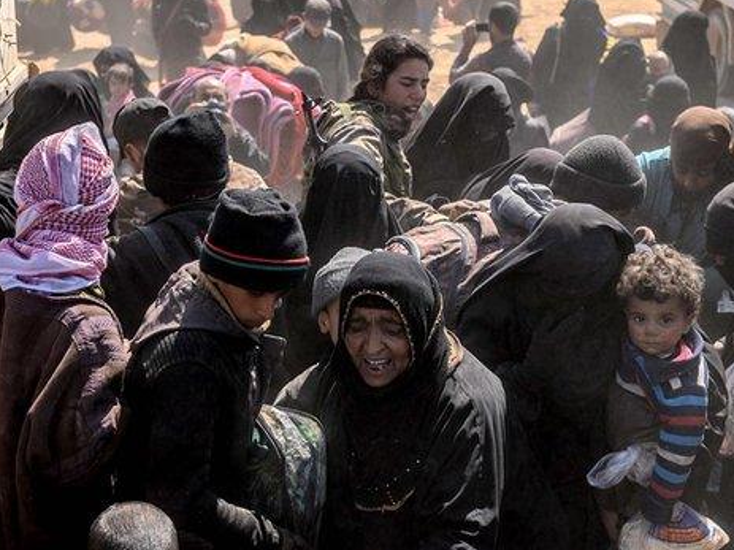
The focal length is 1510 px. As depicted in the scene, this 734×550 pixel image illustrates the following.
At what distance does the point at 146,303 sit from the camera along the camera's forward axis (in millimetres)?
3821

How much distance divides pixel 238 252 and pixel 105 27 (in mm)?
15950

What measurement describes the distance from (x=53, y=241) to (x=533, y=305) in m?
1.32

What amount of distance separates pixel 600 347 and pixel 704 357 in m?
0.28

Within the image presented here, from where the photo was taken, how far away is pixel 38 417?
119 inches

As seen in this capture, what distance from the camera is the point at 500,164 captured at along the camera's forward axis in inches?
214

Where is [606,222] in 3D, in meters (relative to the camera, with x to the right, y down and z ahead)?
(0.61, -0.13, 3.84)

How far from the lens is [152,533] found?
110 inches

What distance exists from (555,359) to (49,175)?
1.38 m

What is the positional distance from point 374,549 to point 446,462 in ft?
1.01

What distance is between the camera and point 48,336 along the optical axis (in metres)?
3.08

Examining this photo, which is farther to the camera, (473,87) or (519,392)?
(473,87)

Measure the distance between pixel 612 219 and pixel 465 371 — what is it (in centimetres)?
87

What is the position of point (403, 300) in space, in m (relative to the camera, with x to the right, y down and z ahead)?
(0.07, 0.05, 3.04)

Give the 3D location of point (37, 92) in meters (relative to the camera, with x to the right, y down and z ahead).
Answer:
(-0.99, -0.55, 4.57)

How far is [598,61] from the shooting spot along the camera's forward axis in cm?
1058

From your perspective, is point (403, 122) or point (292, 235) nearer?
point (292, 235)

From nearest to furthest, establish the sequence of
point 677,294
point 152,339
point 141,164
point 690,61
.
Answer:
point 152,339 → point 677,294 → point 141,164 → point 690,61

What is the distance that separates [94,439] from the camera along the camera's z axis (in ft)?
9.94

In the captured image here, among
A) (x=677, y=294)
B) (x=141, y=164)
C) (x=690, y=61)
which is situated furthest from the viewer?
(x=690, y=61)

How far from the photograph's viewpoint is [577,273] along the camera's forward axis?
12.5ft

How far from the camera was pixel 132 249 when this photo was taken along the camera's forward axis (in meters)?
3.83

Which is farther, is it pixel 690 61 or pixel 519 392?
pixel 690 61
